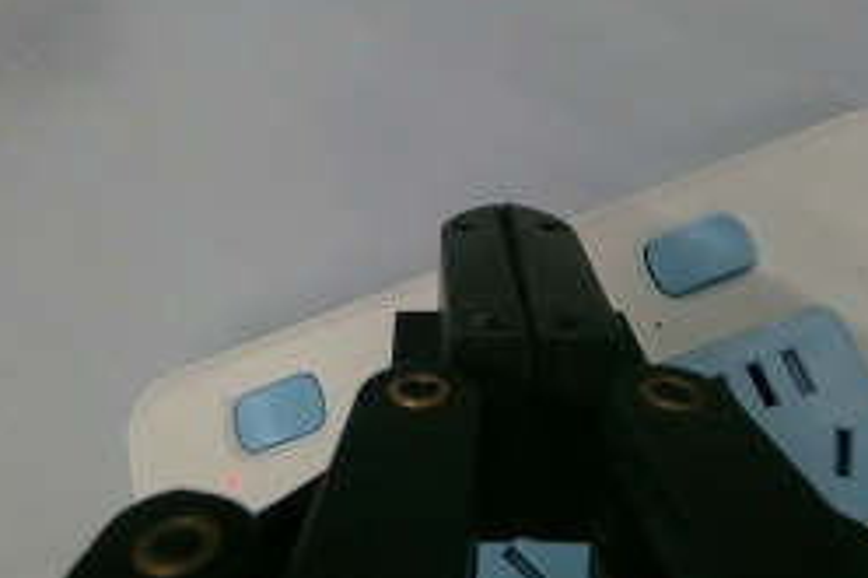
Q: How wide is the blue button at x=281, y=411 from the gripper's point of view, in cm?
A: 1.1
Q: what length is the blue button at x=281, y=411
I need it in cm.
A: 1.9
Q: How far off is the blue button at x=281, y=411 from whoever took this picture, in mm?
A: 146
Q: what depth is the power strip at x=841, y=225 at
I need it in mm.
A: 137
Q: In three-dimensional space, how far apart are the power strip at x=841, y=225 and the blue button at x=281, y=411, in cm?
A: 10.9
